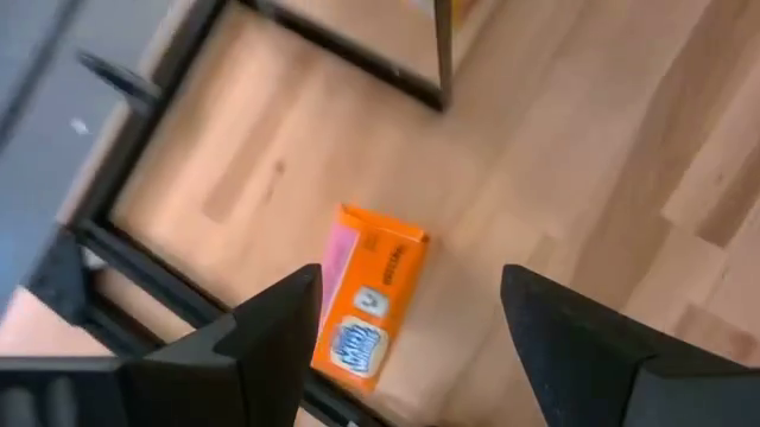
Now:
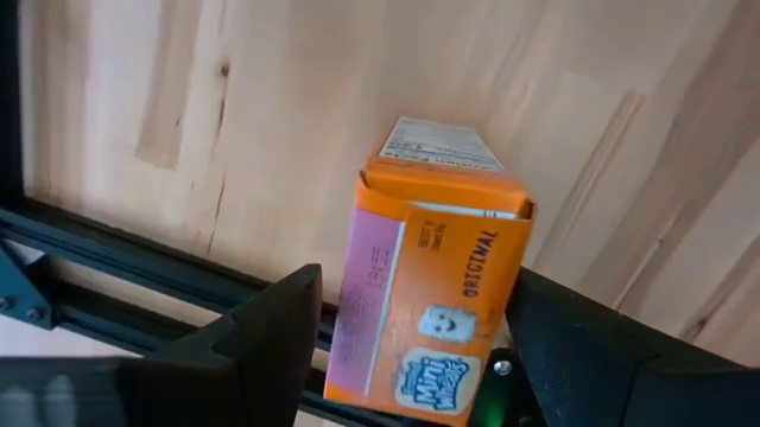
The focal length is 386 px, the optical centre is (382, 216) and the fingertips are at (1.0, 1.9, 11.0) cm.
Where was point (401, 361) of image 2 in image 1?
[340, 325]
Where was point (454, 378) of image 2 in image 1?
[370, 345]
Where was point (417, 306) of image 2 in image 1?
[356, 285]
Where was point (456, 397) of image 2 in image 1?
[369, 362]
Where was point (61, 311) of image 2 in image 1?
[91, 312]
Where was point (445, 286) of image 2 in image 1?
[374, 274]
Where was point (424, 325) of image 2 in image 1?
[358, 299]
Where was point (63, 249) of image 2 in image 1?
[120, 262]
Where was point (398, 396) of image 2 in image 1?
[332, 354]
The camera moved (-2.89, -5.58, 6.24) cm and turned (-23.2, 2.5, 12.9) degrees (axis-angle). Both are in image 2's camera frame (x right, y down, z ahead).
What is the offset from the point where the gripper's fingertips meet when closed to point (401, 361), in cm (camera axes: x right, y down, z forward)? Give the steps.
In image 1: (340, 325)
Lens distortion: small
Corrected for the turn = (340, 325) rotated by (23.2, -2.5, -12.9) degrees = (332, 175)
Parallax in y = 175 - 361 = -186 px
Pixels from centre = 175 - 216 = -41 px
Depth = (focal length × move down - pixels from centre × move ahead) / parallax = (386 × (-5.58) - (-41) × 6.24) / (-186) = (-2153.88 - (-255.84)) / (-186) = -1898.04 / (-186) = 10.2 cm
Right of the camera = (x - centre x) × depth / focal length = (401 - 382) × 10.2 / 386 = 0.5 cm
Down from the camera = (y - centre y) × depth / focal length = (361 - 216) × 10.2 / 386 = 3.8 cm
Offset = (right, down, depth) - fingertips = (0.5, 3.8, 10.2) - (1.0, 1.9, 11.0) = (-0.5, 1.9, -0.8) cm
Between the fingers? maybe
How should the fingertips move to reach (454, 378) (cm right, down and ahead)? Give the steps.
In image 1: (370, 345)
Lens distortion: small
Corrected for the turn = (370, 345) rotated by (23.2, -2.5, -12.9) degrees = (365, 187)
Parallax in y = 187 - 378 = -191 px
Pixels from centre = 187 - 216 = -29 px
Depth = (focal length × move down - pixels from centre × move ahead) / parallax = (386 × (-5.58) - (-29) × 6.24) / (-191) = (-2153.88 - (-180.96)) / (-191) = -1972.92 / (-191) = 10.3 cm
Right of the camera = (x - centre x) × depth / focal length = (454 - 382) × 10.3 / 386 = 1.9 cm
Down from the camera = (y - centre y) × depth / focal length = (378 - 216) × 10.3 / 386 = 4.3 cm
Offset = (right, down, depth) - fingertips = (1.9, 4.3, 10.3) - (1.0, 1.9, 11.0) = (0.9, 2.4, -0.7) cm
Between the fingers? no
